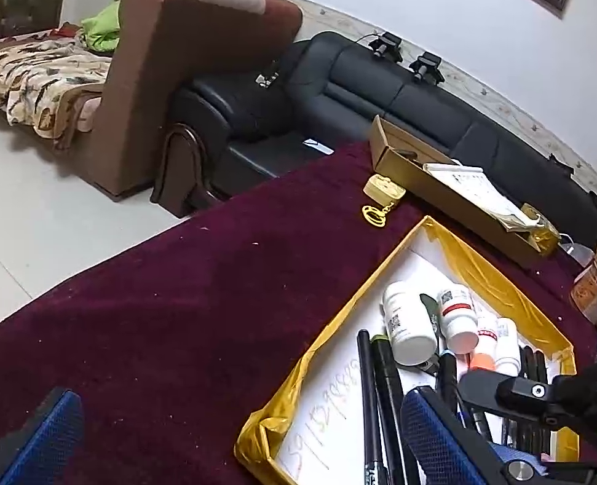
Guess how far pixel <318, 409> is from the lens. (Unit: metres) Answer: around 0.199m
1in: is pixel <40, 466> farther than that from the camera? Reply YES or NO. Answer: YES
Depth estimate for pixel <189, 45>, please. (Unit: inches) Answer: around 46.9in
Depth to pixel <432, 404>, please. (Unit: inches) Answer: around 3.7in
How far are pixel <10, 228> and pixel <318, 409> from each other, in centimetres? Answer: around 138.3cm
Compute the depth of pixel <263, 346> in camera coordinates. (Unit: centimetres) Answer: around 21.4cm
